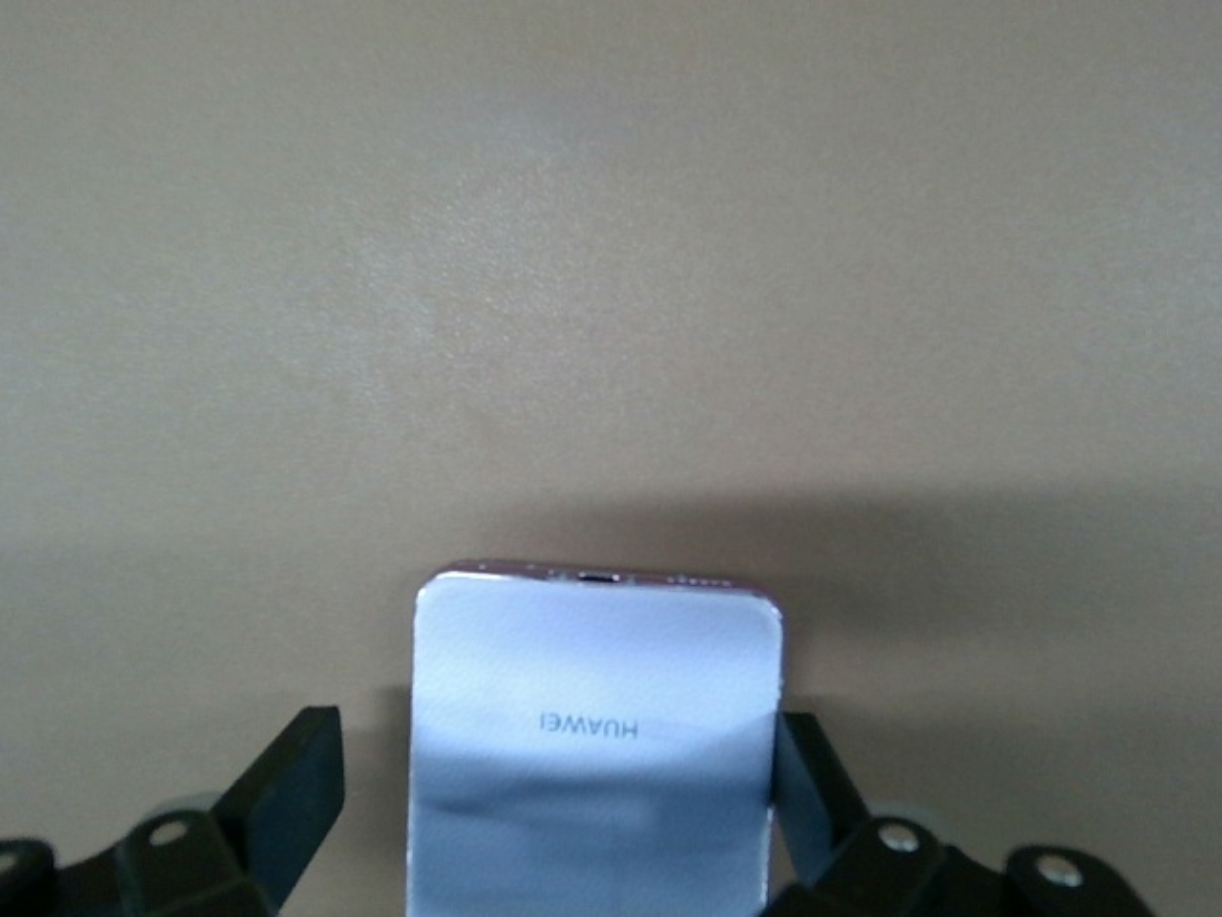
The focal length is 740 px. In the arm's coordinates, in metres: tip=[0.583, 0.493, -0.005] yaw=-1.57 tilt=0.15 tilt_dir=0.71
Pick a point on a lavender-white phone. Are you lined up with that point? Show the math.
Lavender-white phone: at (594, 736)
Spot straight below the gripper: (567, 730)
Offset right in the image ≈ 0.009 m
Offset up in the image ≈ 0.006 m
Image right, in the arm's axes = (cos(yaw), sin(yaw)) = (cos(-1.57), sin(-1.57)) = (0.001, -1.000)
Image up, in the arm's axes = (-sin(yaw), cos(yaw)) = (1.000, 0.001)
Move = offset right · image right + offset up · image up = 0.009 · (0.001, -1.000) + 0.006 · (1.000, 0.001) = (0.006, -0.009) m
New position = tip + move = (0.583, 0.493) + (0.006, -0.009) = (0.589, 0.484) m
Length of the move = √(0.006² + (-0.009)²) = 0.011 m
Lined up (within 0.02 m)? 0.011 < 0.02, so yes
